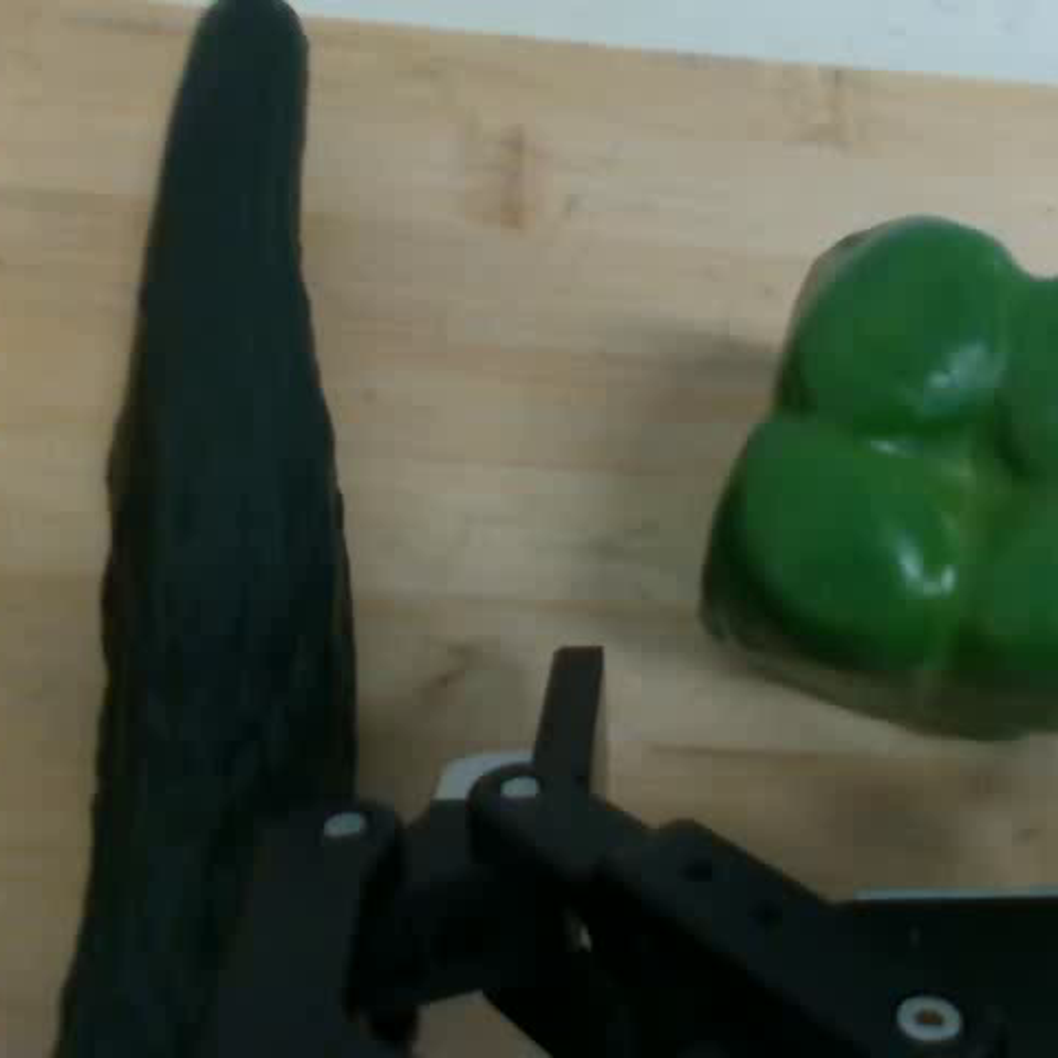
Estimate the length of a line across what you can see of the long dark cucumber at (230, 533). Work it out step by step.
Physical size: about 3.6 cm
Endpoints: (111, 523), (344, 544)
Apparent size = sqrt((344 - 111)^2 + (544 - 523)^2) = 234 px
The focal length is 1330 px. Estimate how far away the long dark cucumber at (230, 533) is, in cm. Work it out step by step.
Depth = focal length * physical size / apparent size = 1330 * 3.6 / 234 = 20.5 cm
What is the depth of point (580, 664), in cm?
17.2
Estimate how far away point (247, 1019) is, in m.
0.101
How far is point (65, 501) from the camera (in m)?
0.231
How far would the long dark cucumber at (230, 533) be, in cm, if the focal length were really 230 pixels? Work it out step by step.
Depth = focal length * physical size / apparent size = 230 * 3.6 / 234 = 3.5 cm
